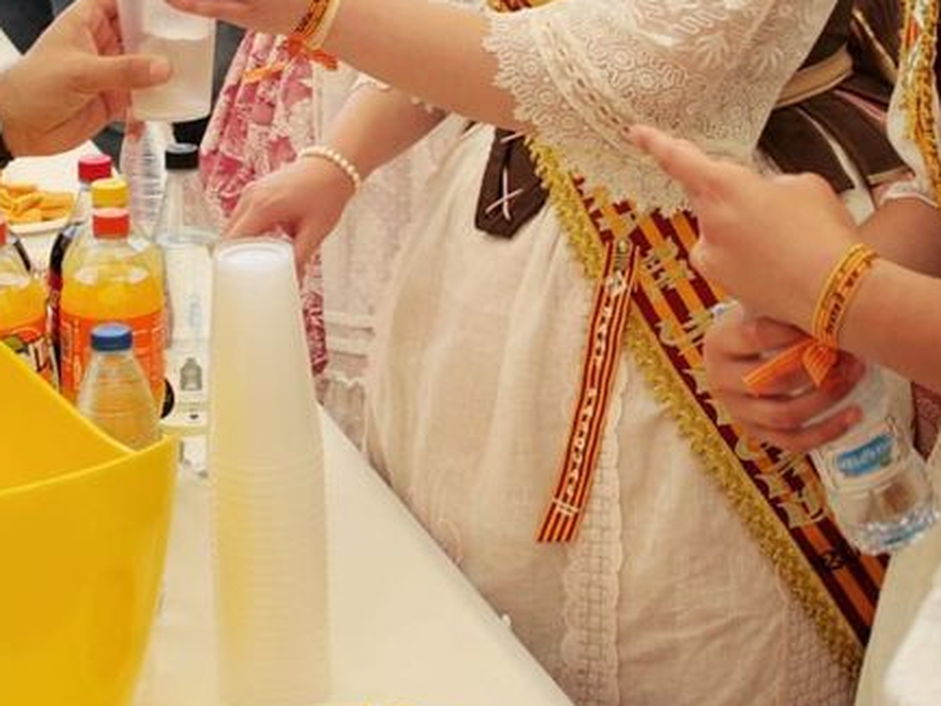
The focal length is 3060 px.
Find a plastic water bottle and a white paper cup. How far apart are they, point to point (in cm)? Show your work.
Plastic water bottle: pixel (185, 296), depth ≈ 200.5 cm
White paper cup: pixel (159, 16), depth ≈ 197.5 cm
Offset in the image plane ≈ 18.4 cm
Depth offset = 200.5 − 197.5 = 3.0 cm
Straight-line distance = √(offset in the image plane² + depth offset²) = √(18.4² + 3.0²) = 18.6 cm
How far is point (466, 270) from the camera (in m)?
1.996
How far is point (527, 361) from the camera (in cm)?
192.1
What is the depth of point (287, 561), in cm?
166.0
